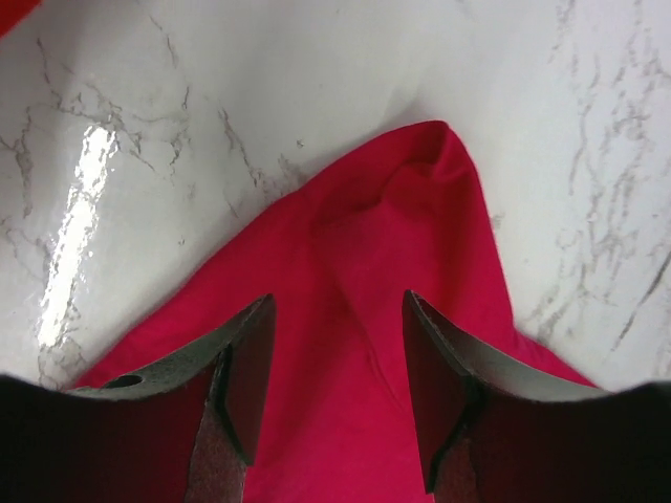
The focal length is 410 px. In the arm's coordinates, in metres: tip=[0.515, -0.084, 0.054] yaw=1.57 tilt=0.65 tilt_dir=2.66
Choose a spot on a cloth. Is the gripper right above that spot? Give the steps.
Cloth: at (392, 220)
Spot straight below the gripper: (311, 271)
Gap right in the picture ≈ 0.033 m
Gap up in the picture ≈ 0.023 m
Picture right, in the arm's axes = (cos(yaw), sin(yaw)) = (cos(1.57), sin(1.57)) = (0.001, 1.000)
Picture up, in the arm's axes = (-sin(yaw), cos(yaw)) = (-1.000, 0.001)
Move = gap right × picture right + gap up × picture up = 0.033 × (0.001, 1.000) + 0.023 × (-1.000, 0.001) = (-0.023, 0.033) m
New position = tip + move = (0.515, -0.084) + (-0.023, 0.033) = (0.492, -0.051) m
Length of the move = √((-0.023)² + 0.033²) = 0.040 m
Lined up (within 0.02 m)? 0.040 ≥ 0.02, so no
